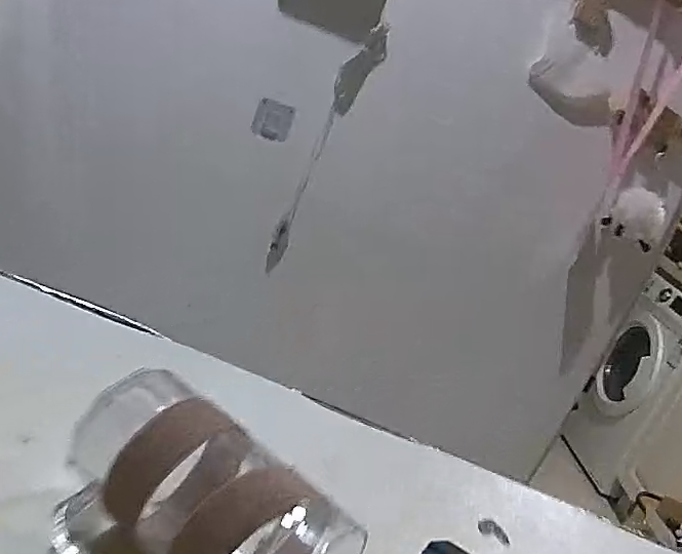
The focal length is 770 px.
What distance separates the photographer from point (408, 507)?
0.510 m

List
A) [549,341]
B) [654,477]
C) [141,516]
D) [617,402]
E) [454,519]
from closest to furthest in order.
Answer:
1. [141,516]
2. [454,519]
3. [549,341]
4. [654,477]
5. [617,402]

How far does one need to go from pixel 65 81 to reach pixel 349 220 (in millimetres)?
484

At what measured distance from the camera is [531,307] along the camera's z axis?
123.1 cm

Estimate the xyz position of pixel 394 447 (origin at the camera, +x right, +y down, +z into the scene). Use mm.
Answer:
(44, 131, 587)

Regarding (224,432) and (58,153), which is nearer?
(224,432)

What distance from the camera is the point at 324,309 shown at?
1.214 meters

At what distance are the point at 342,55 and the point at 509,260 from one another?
1.331 feet

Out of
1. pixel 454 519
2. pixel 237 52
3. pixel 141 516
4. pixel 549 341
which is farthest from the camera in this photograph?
pixel 549 341

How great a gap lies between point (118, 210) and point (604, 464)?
7.584ft

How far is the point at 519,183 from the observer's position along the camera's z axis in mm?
1171

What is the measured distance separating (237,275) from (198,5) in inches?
16.60

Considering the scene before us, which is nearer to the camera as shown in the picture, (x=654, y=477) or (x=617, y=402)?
(x=654, y=477)

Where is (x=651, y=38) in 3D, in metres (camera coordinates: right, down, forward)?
(0.503, -0.378, 1.099)

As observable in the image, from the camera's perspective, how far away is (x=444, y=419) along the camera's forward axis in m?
1.277

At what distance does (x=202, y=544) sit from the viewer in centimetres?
29.7

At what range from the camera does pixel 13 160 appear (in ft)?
3.663

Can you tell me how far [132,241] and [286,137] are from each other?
29.0 cm

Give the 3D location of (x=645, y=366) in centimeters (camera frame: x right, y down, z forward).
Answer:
(121.0, 31.3, 283.0)

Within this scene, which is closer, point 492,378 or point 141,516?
point 141,516

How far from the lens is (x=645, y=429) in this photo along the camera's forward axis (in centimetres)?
267.7

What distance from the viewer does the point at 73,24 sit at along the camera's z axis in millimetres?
1068

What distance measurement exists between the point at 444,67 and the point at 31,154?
2.125 ft
